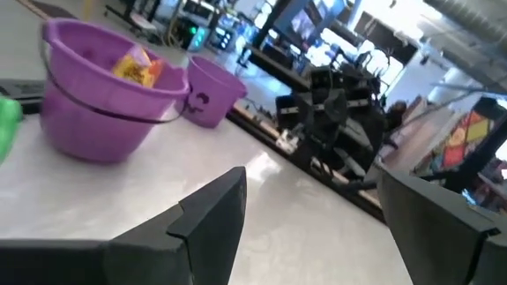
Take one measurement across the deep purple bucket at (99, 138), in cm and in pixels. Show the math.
Actual size ~ 18.1 cm
Edges: (67, 154), (125, 38)
Apparent size = sqrt((125 - 67)**2 + (154 - 38)**2) = 130 px
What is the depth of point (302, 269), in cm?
41.9
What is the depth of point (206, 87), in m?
0.601
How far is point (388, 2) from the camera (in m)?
4.903
